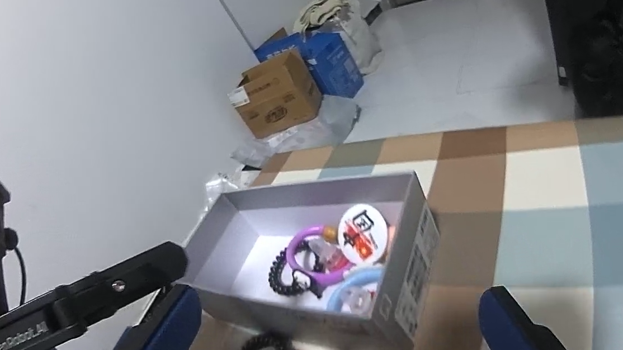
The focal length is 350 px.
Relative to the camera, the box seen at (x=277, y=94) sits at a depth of 1.12 meters.
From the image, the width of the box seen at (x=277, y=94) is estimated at 0.29 meters.
